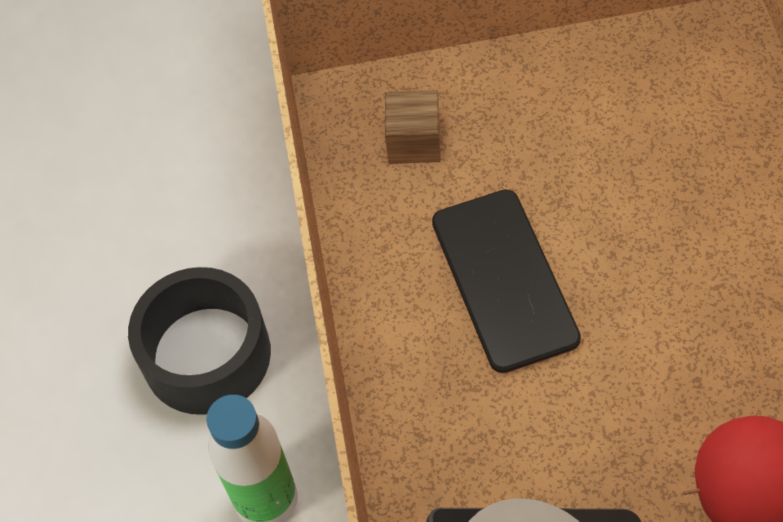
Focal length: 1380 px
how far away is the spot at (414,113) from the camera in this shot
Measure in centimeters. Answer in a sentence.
Measured from the camera, the spot at (414,113) is 104.5 centimeters away.
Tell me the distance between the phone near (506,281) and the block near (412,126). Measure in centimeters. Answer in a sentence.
Measured in 3D, the distance from the phone near (506,281) to the block near (412,126) is 13.9 centimeters.
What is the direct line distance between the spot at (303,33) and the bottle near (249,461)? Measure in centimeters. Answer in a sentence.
The spot at (303,33) and the bottle near (249,461) are 38.2 centimeters apart.
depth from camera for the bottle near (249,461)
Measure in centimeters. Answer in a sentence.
In this image, the depth of the bottle near (249,461) is roughly 84.4 centimeters.
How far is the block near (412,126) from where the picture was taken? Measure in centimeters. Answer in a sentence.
The depth at the block near (412,126) is 104.0 centimeters.
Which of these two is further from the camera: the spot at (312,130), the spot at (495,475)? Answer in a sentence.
Comparing the spot at (495,475) and the spot at (312,130), the more distant object is the spot at (312,130).
